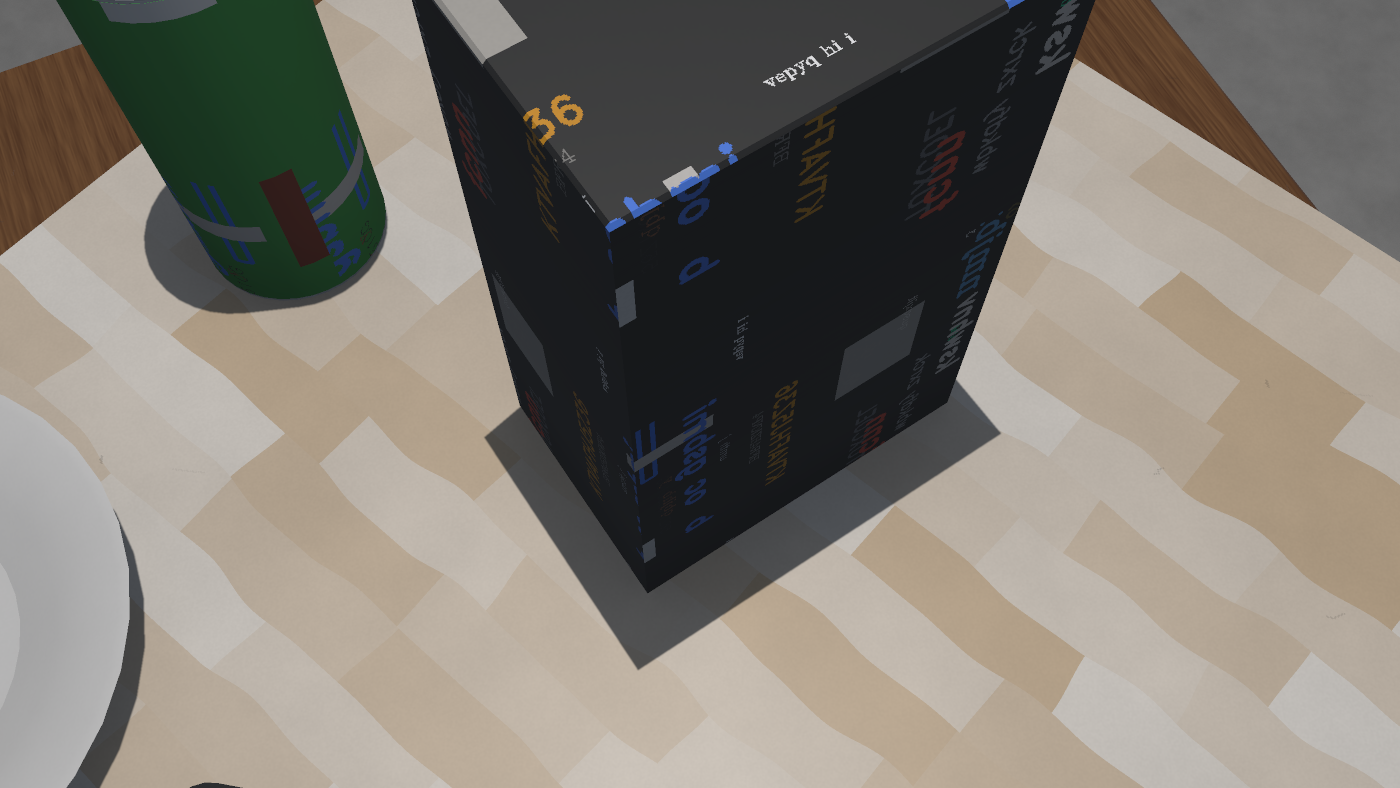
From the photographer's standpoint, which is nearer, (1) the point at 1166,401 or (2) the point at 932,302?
(2) the point at 932,302

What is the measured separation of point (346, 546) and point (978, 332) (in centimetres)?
18.7

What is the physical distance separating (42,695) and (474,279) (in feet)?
0.522

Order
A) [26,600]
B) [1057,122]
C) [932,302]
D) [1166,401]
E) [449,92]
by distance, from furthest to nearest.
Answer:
[1057,122] > [1166,401] > [26,600] > [932,302] > [449,92]

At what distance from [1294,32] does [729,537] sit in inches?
45.81

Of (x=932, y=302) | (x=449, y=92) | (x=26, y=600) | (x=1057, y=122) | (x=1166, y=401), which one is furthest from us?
(x=1057, y=122)

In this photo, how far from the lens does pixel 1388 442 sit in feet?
1.288

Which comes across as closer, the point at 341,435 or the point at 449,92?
the point at 449,92

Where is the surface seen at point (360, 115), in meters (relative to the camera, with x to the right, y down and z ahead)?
(-0.106, -0.087, 0.441)

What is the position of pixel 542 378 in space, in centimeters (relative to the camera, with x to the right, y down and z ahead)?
(-3.8, -0.4, 33.8)

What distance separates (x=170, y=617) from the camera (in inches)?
14.59

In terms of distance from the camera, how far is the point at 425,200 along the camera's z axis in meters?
0.427

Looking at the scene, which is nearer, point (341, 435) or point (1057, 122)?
point (341, 435)

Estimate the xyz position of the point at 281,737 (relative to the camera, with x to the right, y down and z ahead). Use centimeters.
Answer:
(-10.6, 8.7, 35.7)

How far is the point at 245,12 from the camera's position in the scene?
310 millimetres

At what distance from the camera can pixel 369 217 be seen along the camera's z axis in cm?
40.3

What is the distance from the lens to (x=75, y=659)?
1.154ft

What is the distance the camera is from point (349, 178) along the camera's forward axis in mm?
382

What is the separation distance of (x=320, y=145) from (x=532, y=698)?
0.151m

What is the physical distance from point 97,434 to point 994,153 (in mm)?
260

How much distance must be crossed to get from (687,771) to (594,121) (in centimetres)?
19.1

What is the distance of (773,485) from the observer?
0.363 meters

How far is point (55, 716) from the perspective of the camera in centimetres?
34.6
